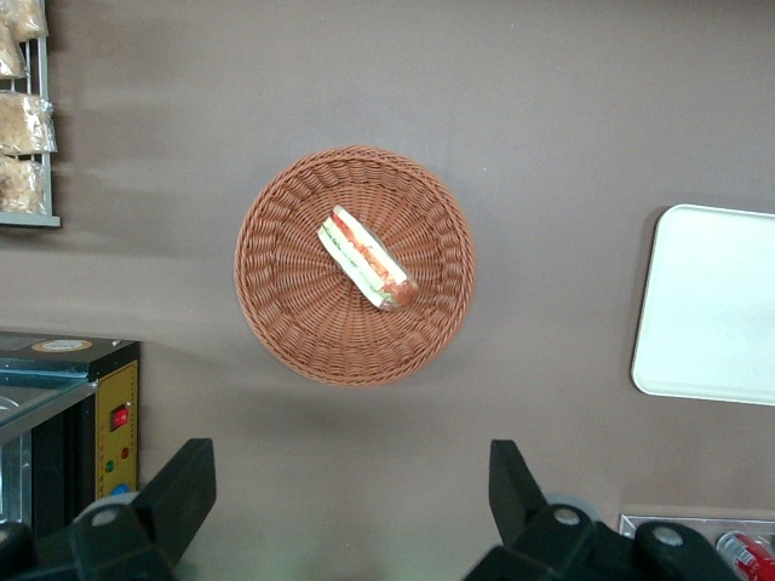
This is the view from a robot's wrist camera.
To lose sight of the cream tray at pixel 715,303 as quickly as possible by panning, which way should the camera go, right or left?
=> left
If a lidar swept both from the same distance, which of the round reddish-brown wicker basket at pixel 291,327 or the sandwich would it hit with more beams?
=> the round reddish-brown wicker basket
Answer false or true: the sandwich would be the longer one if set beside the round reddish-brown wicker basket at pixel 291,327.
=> false
